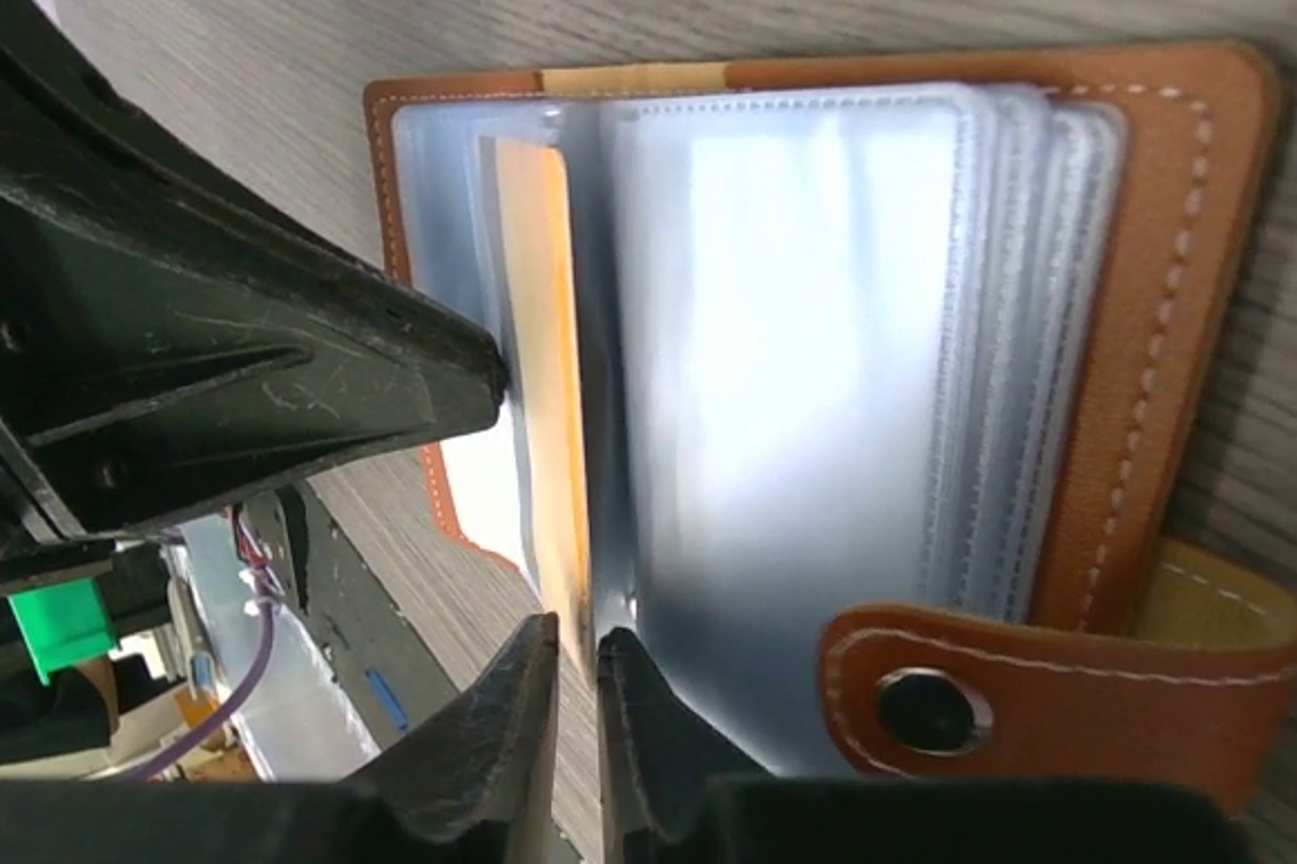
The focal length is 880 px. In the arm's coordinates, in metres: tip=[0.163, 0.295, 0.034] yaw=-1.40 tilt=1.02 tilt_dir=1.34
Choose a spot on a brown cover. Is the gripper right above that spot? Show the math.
Brown cover: pixel (1199, 99)
Where the gripper would land: (577, 637)
Offset right in the image ≈ 0.063 m
Offset up in the image ≈ 0.085 m
Image right, in the arm's axes = (cos(yaw), sin(yaw)) = (cos(-1.40), sin(-1.40)) = (0.170, -0.985)
Image up, in the arm's axes = (-sin(yaw), cos(yaw)) = (0.985, 0.170)
Move = offset right * image right + offset up * image up = 0.063 * (0.170, -0.985) + 0.085 * (0.985, 0.170) = (0.094, -0.048) m
Goal = tip + move = (0.163, 0.295) + (0.094, -0.048) = (0.257, 0.247) m
Distance to move = sqrt(0.094^2 + (-0.048)^2) = 0.106 m
Lined up (within 0.02 m)? 0.106 >= 0.02, so no
